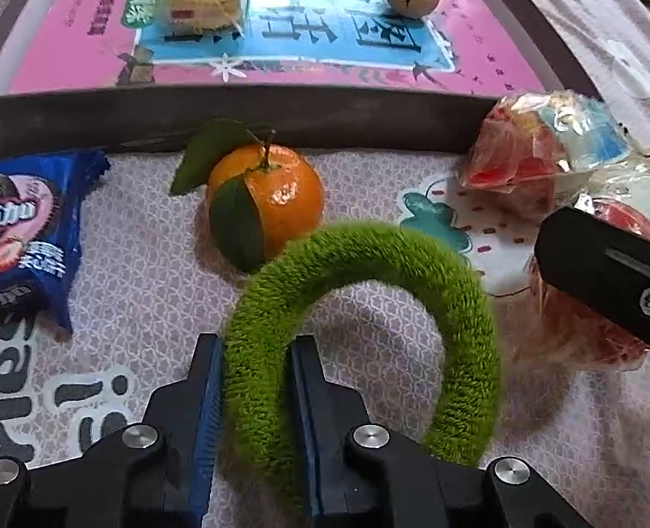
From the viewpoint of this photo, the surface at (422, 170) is eighteen centimetres away.
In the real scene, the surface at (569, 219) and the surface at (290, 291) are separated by seven centimetres, point to point.
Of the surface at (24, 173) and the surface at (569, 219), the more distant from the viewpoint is the surface at (24, 173).
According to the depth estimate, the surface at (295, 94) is sixteen centimetres from the camera.
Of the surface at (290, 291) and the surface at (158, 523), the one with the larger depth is the surface at (290, 291).
